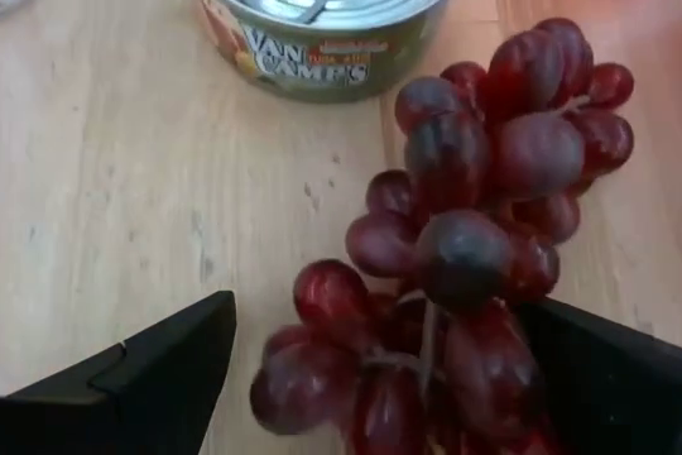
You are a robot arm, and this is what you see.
Query: Tell me how to nudge the arm so it's aiming right at the grapes at (469, 240). Answer in a sentence.
Result: Adjust 0.015 meters right and 0.029 meters up.
